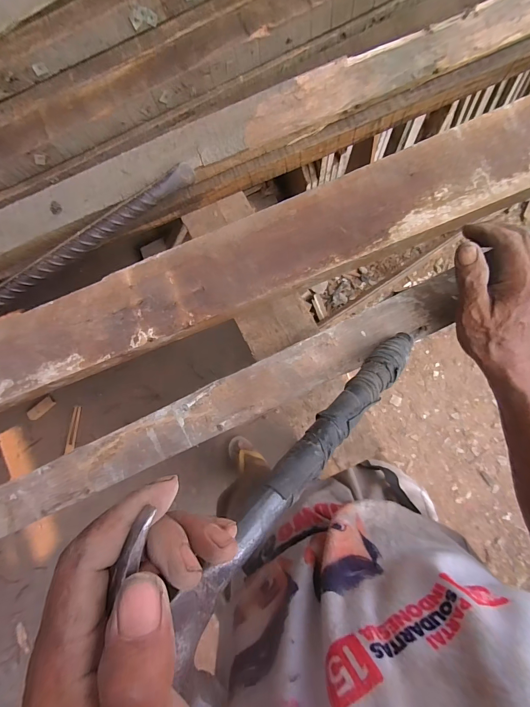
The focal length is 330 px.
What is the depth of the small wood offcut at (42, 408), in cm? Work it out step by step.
Edge pixels: (28, 419), (53, 398)
Actual span ≈ 12.6 cm
Span in pixels = sqrt((53 - 28)^2 + (419 - 398)^2) = 33 px
Depth = focal length * actual span / span in pixels = 330 * 12.6 / 33 = 126.0 cm
